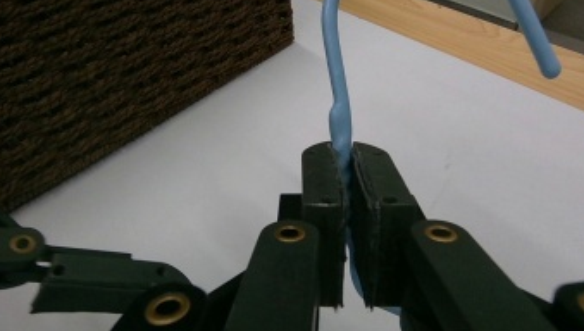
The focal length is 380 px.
Find the distance between the surface at 150,9 and the surface at 300,243. [centimeters] Roughly is fine. Reply in plain English.
=> A string stretched from the surface at 150,9 to the surface at 300,243 would measure 21 centimetres.
How far off is the surface at 300,243 from whoever took this picture (centimeters)? Roughly is fine. Reply in plain English.
=> The depth of the surface at 300,243 is 7 centimetres.
I'd like the distance from the camera to the surface at 278,62. [centimeters] Roughly is fine. Reply in plain English.
=> From the viewpoint of this photo, the surface at 278,62 is 31 centimetres away.
